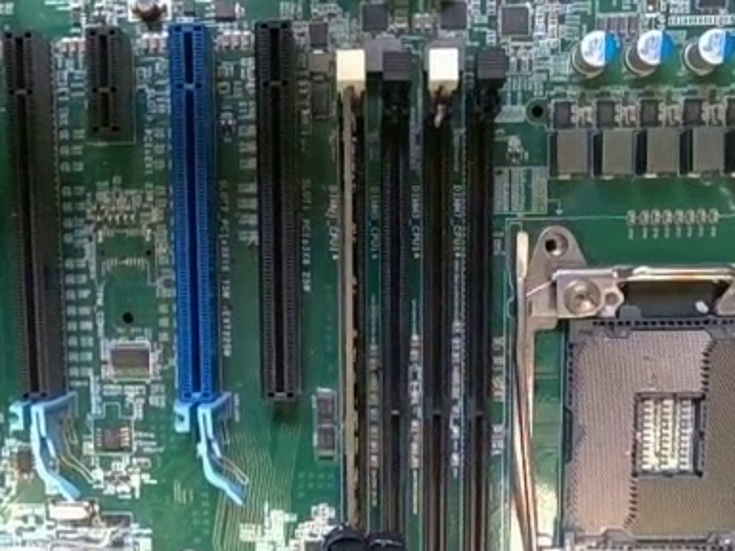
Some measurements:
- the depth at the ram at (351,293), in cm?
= 18.4
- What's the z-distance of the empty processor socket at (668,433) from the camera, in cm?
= 19.0
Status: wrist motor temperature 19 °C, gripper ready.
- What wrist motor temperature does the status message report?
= The wrist motor temperature is 19 °C.
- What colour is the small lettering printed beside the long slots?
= White
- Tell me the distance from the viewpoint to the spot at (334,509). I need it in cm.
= 18.9
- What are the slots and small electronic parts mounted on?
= A green circuit board
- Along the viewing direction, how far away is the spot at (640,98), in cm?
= 19.0
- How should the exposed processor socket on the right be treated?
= Avoid touching its delicate contacts
